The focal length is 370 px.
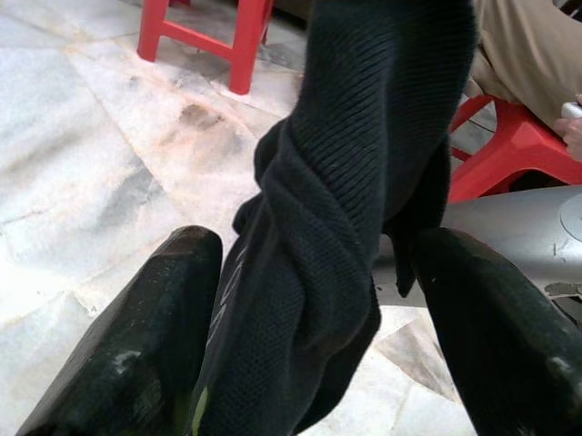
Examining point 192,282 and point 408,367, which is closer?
point 192,282

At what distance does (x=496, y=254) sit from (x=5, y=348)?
0.794m

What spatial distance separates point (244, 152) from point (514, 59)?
2.189 feet

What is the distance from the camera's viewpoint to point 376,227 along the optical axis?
0.073 meters

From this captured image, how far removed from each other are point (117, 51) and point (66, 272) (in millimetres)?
665

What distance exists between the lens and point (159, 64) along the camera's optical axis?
3.530 feet

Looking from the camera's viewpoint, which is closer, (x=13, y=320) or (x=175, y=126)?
(x=13, y=320)

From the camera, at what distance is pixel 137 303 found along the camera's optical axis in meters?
0.061

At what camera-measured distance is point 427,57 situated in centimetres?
7.3

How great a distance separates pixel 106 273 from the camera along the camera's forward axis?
740 mm

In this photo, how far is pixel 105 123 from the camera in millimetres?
910

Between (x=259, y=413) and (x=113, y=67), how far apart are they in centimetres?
115.1

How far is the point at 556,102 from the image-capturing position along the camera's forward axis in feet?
2.406

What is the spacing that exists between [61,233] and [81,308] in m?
0.165

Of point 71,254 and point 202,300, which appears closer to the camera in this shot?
point 202,300

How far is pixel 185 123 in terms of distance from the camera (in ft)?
3.293

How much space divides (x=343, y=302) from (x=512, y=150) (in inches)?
34.82

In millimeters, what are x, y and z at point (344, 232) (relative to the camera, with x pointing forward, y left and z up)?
(68, -9, -3)

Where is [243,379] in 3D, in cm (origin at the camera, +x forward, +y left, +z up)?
(6.8, 1.0, -2.9)

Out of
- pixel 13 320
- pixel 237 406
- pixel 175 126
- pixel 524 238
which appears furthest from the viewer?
pixel 175 126

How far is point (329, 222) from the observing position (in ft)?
0.224

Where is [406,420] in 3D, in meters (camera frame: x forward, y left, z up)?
(0.802, -0.242, -0.438)

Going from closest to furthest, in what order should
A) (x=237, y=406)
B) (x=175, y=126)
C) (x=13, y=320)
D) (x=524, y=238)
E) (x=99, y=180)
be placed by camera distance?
(x=237, y=406) → (x=524, y=238) → (x=13, y=320) → (x=99, y=180) → (x=175, y=126)
